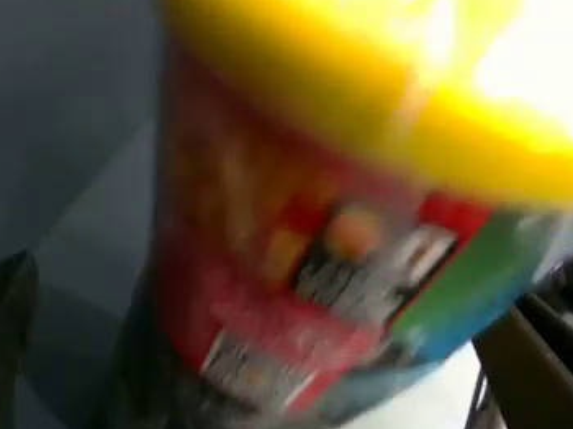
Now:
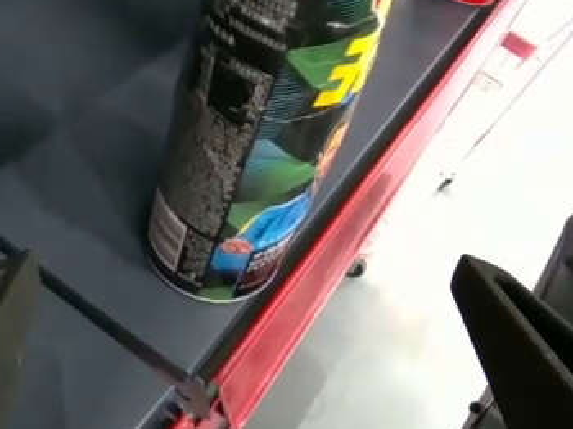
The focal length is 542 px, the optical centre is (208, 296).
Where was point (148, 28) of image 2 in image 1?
[60, 159]
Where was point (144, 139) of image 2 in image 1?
[76, 314]
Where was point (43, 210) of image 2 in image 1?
out of view
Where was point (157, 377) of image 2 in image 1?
out of view
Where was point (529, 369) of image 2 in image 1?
on the gripper
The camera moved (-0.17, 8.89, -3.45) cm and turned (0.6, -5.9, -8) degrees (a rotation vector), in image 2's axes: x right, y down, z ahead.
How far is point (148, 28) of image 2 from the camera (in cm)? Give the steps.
Same point in image 1: (60, 159)
Lens distortion: small
Without the rotation = (60, 159) rotated by (-0.6, 5.9, 8) degrees = (138, 153)
Disparity in y = 153 − 28 = 125 px
Pixels from centre = 153 − 296 = -143 px
Depth = (focal length × move down − pixels from centre × move ahead) ÷ disparity = (542 × 8.89 − (-143) × (-3.45)) ÷ 125 = (4818.38 − 493.35) ÷ 125 = 4325.03 ÷ 125 = 34.6 cm
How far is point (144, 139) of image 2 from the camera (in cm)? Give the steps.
Same point in image 1: (76, 314)
Lens distortion: small
Without the rotation = (76, 314) rotated by (-0.6, 5.9, 8) degrees = (132, 305)
Disparity in y = 305 − 139 = 166 px
Pixels from centre = 305 − 296 = 9 px
Depth = (focal length × move down − pixels from centre × move ahead) ÷ disparity = (542 × 8.89 − 9 × (-3.45)) ÷ 166 = (4818.38 − (-31.05)) ÷ 166 = 4849.43 ÷ 166 = 29.2 cm
